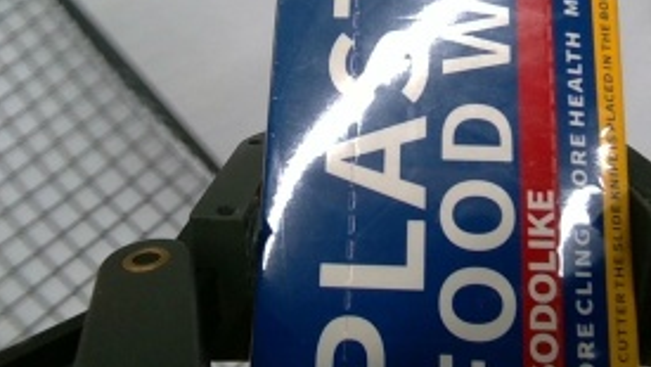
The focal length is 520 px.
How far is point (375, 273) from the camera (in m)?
0.073
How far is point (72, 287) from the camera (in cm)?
25.0
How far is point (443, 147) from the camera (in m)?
0.077
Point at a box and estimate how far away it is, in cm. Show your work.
Position in the image: (443, 308)
Endpoints: (268, 158), (623, 158)
Apparent size = 623 − 268 = 355 px
Physical size ≈ 5.3 cm
Depth = focal length × physical size ÷ apparent size = 520 × 5.3 ÷ 355 = 7.8 cm
